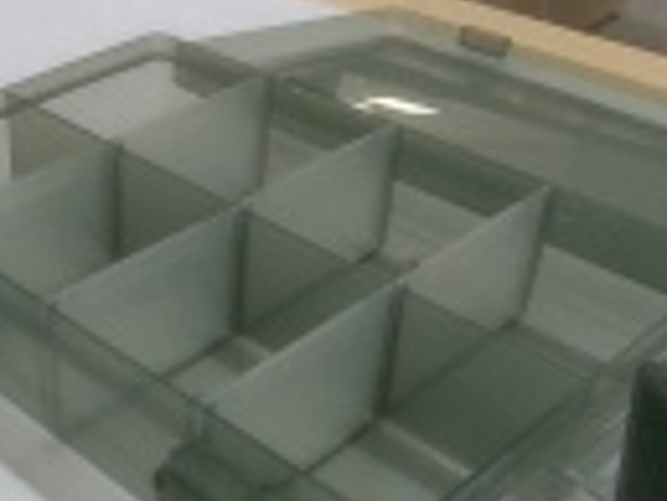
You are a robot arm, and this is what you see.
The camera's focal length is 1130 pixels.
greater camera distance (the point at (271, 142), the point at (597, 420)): the point at (271, 142)
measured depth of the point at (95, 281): 0.253 m
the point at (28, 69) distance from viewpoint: 0.443 m
